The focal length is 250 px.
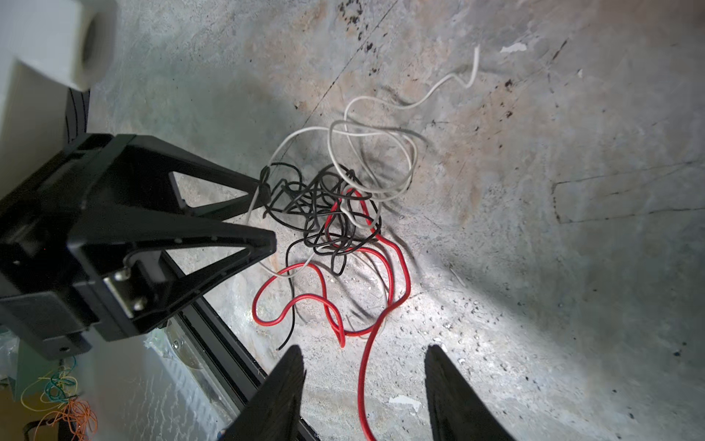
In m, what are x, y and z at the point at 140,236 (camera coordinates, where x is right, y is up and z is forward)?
(-0.093, -0.008, 0.104)

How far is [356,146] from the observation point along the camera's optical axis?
172 millimetres

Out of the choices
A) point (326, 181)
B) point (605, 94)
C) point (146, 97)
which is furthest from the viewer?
point (146, 97)

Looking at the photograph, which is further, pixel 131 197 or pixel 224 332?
pixel 224 332

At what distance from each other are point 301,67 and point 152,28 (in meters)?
0.256

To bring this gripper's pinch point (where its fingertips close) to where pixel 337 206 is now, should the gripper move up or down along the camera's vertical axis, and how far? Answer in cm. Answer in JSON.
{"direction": "up", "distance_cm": 5.7}

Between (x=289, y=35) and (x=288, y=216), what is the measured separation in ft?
0.442

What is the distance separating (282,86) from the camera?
20.2cm

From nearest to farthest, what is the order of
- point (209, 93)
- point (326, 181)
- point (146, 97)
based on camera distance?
point (326, 181)
point (209, 93)
point (146, 97)

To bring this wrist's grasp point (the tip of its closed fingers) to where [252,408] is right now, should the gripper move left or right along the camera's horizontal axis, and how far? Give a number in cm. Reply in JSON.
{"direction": "left", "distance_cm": 2.8}

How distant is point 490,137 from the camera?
13.3 cm

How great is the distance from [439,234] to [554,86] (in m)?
0.088

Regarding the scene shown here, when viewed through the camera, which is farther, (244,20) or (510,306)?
(244,20)

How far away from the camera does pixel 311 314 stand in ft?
0.656

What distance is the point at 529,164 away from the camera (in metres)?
0.125

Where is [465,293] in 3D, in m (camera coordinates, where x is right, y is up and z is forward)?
(0.059, -0.041, 0.143)

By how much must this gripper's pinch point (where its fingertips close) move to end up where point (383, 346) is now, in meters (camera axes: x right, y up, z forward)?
(0.016, -0.032, 0.075)

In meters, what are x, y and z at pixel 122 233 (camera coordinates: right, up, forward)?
(-0.098, -0.006, 0.101)

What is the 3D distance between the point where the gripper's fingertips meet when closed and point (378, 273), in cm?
7.7

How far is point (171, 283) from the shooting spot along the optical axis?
137 mm

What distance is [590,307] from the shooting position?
0.116 metres

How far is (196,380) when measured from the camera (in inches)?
11.03

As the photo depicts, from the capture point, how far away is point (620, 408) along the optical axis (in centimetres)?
11.3

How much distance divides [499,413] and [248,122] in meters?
0.270

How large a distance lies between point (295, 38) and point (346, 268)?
6.75 inches

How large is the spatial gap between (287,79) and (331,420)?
257 mm

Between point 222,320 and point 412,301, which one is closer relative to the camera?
point 412,301
